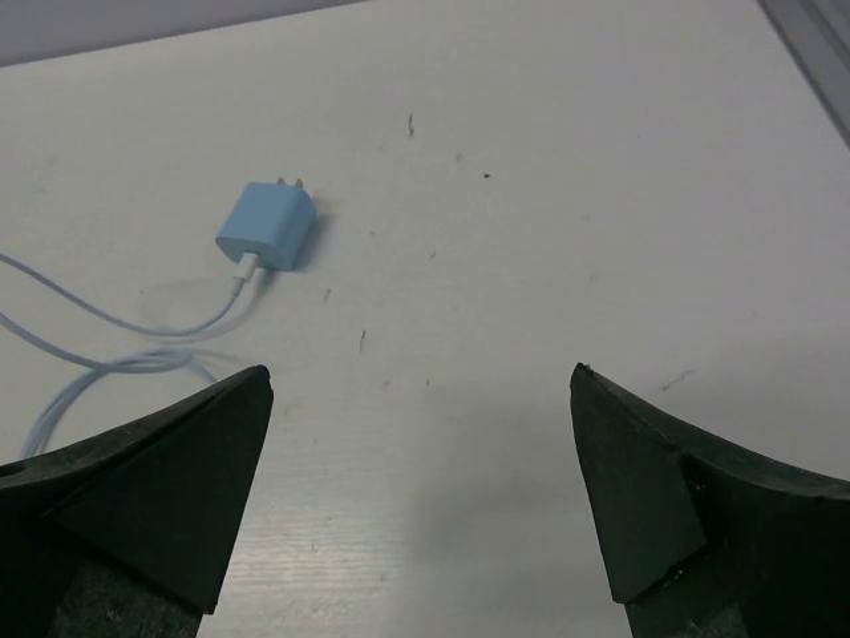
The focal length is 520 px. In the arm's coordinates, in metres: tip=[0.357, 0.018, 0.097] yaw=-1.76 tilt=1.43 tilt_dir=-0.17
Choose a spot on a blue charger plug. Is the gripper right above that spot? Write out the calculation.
Blue charger plug: pixel (266, 226)
Where the gripper would land: (462, 469)
Gap right in the image ≈ -0.101 m
Gap up in the image ≈ 0.127 m
Image right, in the arm's axes = (cos(yaw), sin(yaw)) = (cos(-1.76), sin(-1.76)) = (-0.188, -0.982)
Image up, in the arm's axes = (-sin(yaw), cos(yaw)) = (0.982, -0.188)
Move = gap right × image right + gap up × image up = -0.101 × (-0.188, -0.982) + 0.127 × (0.982, -0.188) = (0.144, 0.075) m
New position = tip + move = (0.357, 0.018) + (0.144, 0.075) = (0.501, 0.093) m
Distance to move = √(0.144² + 0.075²) = 0.162 m
Lined up (within 0.02 m)? 0.162 ≥ 0.02, so no
